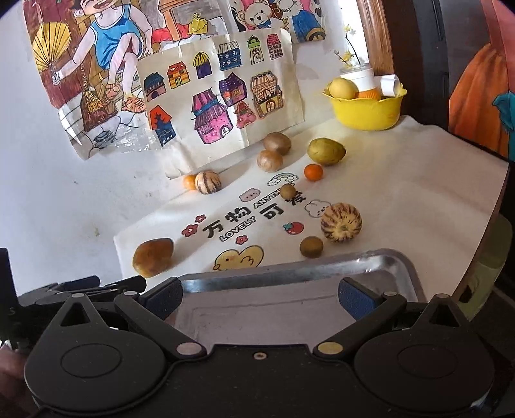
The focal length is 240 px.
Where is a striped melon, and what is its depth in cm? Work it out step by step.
Location: (208, 183)
Opposite edges: (195, 184), (220, 180)
Apparent span = √((220 - 195)² + (184 - 180)²) = 25 px
Physical span ≈ 5.1 cm
Depth = focal length × physical span / apparent span = 240 × 5.1 / 25 = 49.0 cm
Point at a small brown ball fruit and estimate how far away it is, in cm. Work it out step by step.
Location: (269, 160)
Opposite edges: (257, 158), (282, 164)
Apparent span = √((282 - 257)² + (164 - 158)²) = 26 px
Physical span ≈ 5.1 cm
Depth = focal length × physical span / apparent span = 240 × 5.1 / 26 = 47.1 cm
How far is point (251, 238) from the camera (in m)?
0.359
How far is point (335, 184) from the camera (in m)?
0.404
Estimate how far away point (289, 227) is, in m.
0.356
